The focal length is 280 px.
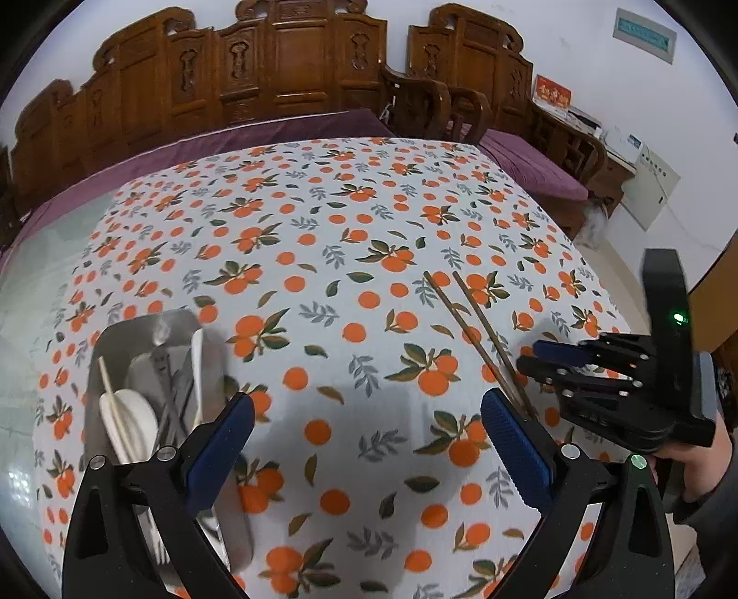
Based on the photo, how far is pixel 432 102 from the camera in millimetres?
604

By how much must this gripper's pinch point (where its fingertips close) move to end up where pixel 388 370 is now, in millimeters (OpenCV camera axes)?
(17, 14, 110)

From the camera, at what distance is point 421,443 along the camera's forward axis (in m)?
0.206

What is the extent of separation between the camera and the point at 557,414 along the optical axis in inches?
8.86

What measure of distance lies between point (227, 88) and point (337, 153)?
822mm

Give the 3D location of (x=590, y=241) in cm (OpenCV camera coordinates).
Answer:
(130.8, -42.4, 125.7)

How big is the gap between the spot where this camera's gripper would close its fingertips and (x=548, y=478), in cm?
8.9

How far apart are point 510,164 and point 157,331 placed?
0.993 meters

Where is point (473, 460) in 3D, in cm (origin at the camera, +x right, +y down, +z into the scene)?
(8.6, 12.1, 19.9)

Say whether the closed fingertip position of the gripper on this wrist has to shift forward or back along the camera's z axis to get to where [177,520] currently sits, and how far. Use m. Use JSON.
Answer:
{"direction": "back", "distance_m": 0.090}

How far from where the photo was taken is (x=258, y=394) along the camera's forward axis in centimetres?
21.6

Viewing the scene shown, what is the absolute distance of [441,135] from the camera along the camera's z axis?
0.620 m

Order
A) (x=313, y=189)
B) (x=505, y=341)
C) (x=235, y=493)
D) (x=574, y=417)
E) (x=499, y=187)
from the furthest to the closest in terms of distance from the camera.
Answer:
(x=499, y=187) > (x=313, y=189) > (x=505, y=341) > (x=235, y=493) > (x=574, y=417)

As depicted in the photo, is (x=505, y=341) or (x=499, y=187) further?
(x=499, y=187)

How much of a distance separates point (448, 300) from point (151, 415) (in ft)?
0.991

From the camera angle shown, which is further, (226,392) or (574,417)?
(226,392)

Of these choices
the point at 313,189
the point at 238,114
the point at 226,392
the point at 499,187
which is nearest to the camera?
the point at 226,392

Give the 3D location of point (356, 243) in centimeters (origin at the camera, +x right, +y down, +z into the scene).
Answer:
(-1.4, -8.2, 32.7)

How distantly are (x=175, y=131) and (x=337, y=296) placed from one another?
117.1 centimetres

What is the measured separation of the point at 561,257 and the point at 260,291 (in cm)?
43.0

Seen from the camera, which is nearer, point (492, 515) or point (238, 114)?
point (492, 515)

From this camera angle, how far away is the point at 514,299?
0.303m

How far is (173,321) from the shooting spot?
19.6 centimetres

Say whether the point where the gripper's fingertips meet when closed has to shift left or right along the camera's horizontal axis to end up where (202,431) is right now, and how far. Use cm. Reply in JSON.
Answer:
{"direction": "left", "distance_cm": 5.7}

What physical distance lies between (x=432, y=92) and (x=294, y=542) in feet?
2.890

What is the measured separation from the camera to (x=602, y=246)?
1.288m

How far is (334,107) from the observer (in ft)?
3.045
